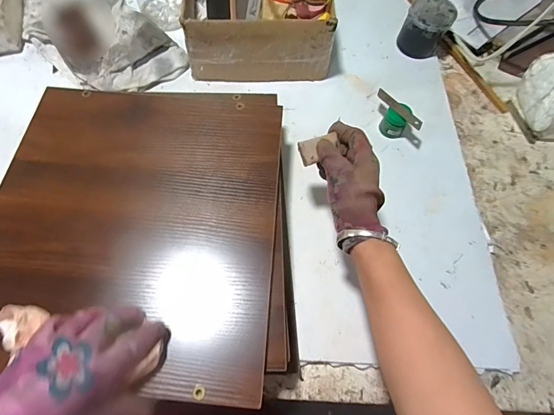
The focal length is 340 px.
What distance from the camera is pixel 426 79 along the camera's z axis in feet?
2.25

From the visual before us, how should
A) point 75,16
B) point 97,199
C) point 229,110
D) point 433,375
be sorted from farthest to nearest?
point 75,16 → point 229,110 → point 97,199 → point 433,375

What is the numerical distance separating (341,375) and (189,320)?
0.22 metres

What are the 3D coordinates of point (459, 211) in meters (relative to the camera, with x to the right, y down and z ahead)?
(0.287, 0.007, 0.558)

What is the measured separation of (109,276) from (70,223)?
8.8cm

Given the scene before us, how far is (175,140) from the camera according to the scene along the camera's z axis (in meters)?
0.45

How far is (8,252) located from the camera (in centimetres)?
37.0

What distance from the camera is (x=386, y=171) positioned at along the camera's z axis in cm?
57.9

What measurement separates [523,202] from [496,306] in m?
0.21

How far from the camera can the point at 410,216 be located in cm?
54.1

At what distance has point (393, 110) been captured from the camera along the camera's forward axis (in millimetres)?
583

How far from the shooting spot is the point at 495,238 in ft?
1.83

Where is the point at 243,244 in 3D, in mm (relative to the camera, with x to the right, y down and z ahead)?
(-40, 43, 397)

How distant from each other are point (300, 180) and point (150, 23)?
1.410 ft

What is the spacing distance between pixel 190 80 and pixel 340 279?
0.44 metres

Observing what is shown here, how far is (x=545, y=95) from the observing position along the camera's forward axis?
61.1 centimetres

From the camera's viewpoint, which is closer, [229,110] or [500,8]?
[229,110]

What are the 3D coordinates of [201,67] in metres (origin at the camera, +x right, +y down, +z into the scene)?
(-0.135, -0.250, 0.598)

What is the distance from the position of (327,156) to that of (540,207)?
0.43m

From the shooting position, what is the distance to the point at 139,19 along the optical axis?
64.4 cm

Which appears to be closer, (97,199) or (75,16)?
(97,199)

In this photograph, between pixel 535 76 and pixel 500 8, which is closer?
pixel 535 76

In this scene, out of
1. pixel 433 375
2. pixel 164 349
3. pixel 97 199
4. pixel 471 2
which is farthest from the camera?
pixel 471 2
